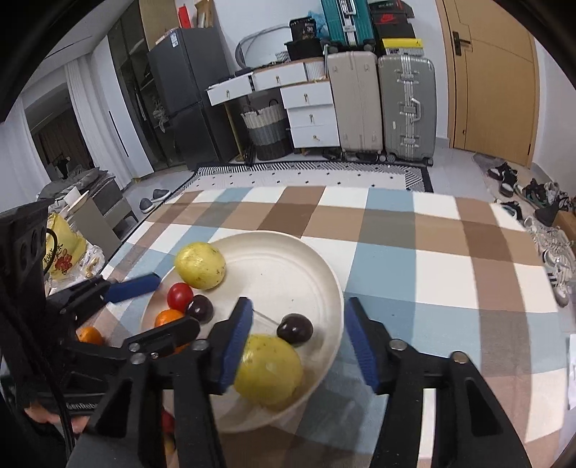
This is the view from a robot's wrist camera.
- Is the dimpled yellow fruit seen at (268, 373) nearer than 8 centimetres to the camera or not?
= No
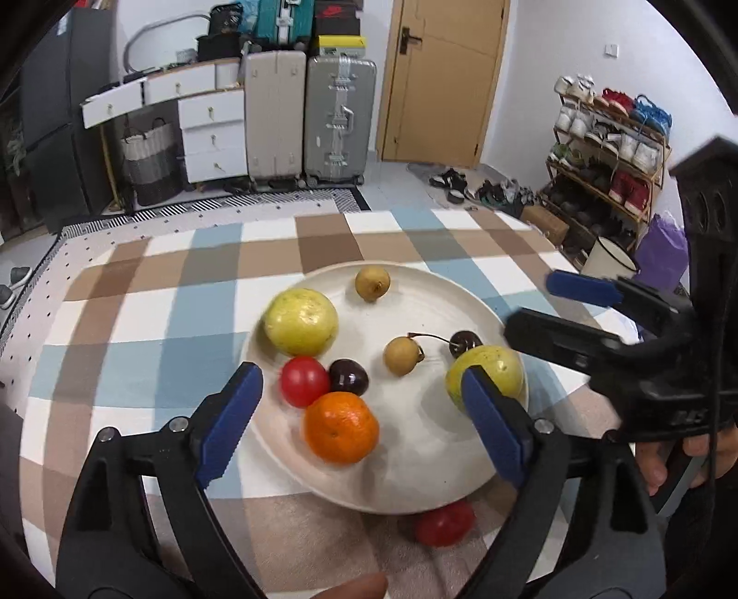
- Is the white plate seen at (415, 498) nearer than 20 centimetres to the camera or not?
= Yes
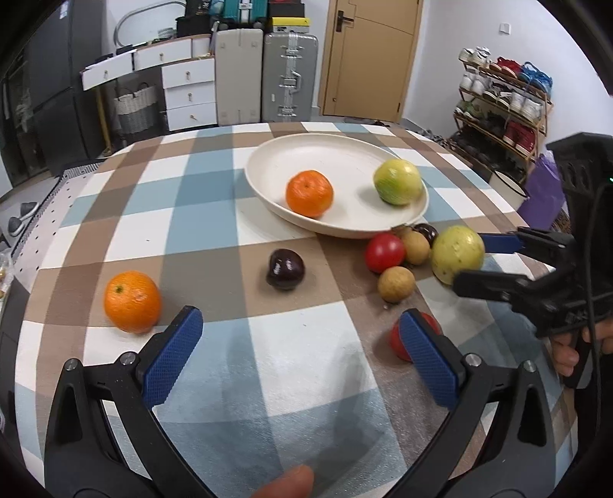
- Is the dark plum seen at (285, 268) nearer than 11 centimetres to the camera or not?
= No
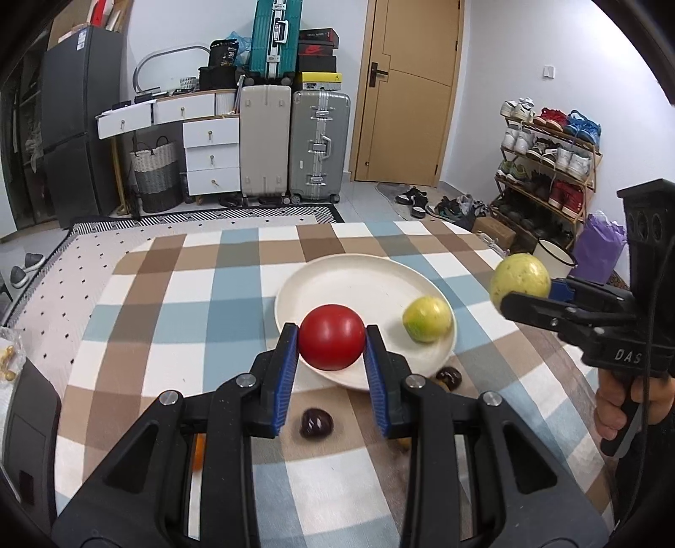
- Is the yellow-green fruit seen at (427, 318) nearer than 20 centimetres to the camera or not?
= No
